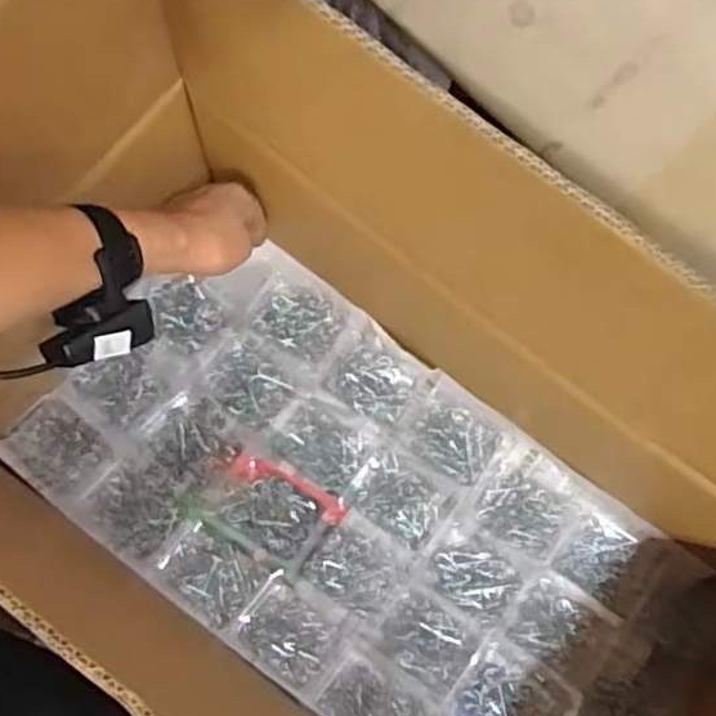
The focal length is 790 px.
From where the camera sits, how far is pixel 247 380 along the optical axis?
672mm

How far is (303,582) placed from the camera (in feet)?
2.091

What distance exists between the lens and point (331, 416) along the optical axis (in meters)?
0.674

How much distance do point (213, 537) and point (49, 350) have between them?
0.697 ft

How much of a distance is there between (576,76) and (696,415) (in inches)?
7.63

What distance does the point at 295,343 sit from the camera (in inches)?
27.08

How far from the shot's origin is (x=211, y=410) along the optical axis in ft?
2.199

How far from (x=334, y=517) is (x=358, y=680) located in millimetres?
135

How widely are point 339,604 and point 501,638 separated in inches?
5.39

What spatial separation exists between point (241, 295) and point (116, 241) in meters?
0.223

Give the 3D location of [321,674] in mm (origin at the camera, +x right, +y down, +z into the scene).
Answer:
(-31, 261, 613)

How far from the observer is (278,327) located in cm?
69.0

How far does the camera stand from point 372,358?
2.257 ft

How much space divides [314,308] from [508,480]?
223 millimetres

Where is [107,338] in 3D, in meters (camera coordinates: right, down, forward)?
(-0.161, -0.008, 0.511)

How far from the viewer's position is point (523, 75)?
0.393 metres

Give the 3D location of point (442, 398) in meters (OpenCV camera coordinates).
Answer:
(0.072, 0.041, 0.684)

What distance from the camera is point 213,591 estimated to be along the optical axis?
24.36 inches

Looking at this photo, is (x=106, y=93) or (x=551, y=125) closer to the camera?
(x=551, y=125)
